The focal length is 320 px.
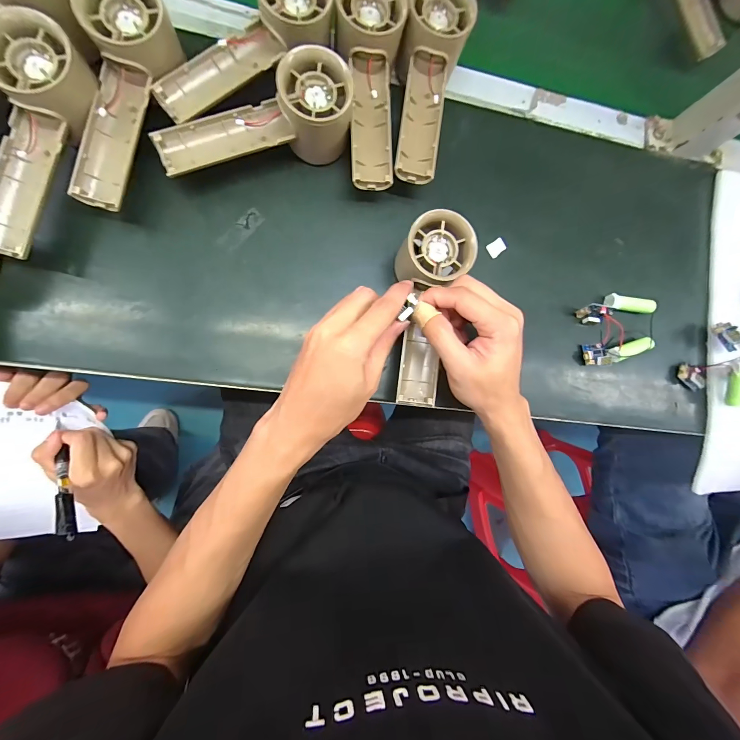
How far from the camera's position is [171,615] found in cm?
24.7

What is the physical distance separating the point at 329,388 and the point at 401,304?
0.082 metres

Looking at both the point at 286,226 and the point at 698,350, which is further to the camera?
the point at 698,350

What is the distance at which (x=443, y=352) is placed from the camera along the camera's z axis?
0.237m

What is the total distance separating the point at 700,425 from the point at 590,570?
0.212m

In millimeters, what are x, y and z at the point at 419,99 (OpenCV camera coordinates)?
(44, -243, 287)

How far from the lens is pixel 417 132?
0.930 ft

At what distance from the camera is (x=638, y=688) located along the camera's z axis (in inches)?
8.62

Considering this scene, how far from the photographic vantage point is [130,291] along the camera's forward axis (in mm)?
271

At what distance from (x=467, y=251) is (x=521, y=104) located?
206mm

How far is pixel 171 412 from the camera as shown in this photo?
37.86 inches

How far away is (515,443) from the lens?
269 mm

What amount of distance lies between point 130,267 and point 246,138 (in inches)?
5.78

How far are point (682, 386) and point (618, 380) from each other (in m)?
0.086

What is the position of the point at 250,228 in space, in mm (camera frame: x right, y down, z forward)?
(-106, -126, 284)

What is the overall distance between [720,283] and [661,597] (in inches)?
18.77

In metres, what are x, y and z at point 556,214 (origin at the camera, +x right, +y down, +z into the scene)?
(0.204, -0.170, 0.349)

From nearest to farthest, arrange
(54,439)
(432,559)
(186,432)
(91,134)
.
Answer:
(91,134)
(432,559)
(54,439)
(186,432)

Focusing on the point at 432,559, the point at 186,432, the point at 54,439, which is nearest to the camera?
the point at 432,559

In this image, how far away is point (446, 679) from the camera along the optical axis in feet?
0.728

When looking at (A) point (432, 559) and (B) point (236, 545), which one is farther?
(A) point (432, 559)

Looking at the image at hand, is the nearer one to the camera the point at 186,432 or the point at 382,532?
the point at 382,532

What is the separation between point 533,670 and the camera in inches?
9.09
